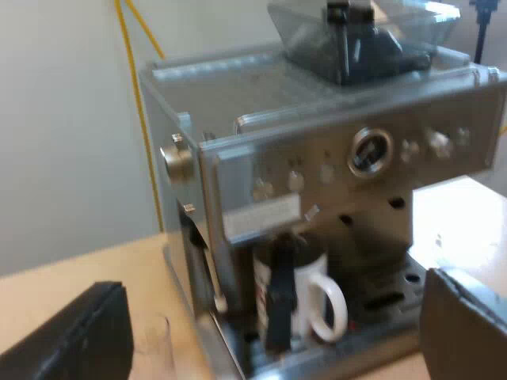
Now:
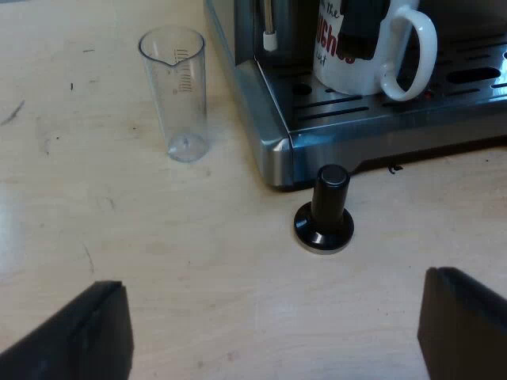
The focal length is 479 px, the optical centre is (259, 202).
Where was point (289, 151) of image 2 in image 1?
out of view
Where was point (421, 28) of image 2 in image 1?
[329, 292]
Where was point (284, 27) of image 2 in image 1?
[232, 291]
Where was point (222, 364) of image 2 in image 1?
out of view
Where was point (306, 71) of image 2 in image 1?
[254, 319]
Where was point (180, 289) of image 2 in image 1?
out of view
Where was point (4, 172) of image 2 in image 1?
out of view
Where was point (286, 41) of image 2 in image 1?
[235, 299]
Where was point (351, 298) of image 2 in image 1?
out of view
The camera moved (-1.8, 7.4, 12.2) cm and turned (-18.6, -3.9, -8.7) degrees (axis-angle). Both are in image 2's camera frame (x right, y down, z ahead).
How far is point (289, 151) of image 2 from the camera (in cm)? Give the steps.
Same point in image 1: out of view, so can't triangulate
Estimated depth ≈ 39.5 cm
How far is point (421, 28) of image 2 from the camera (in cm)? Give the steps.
Same point in image 1: (329, 292)
Lens distortion: small
Without the rotation = (329, 292) rotated by (18.6, 3.9, 8.7) degrees = (359, 148)
Shift in y = 148 - 28 = 120 px
Pixels from centre = 148 - 202 = -54 px
Depth = (focal length * move down - pixels from centre * move ahead) / shift = (479 * 7.4 - (-54) * 12.2) / 120 = (3544.6 - (-658.8)) / 120 = 4203.4 / 120 = 35.0 cm
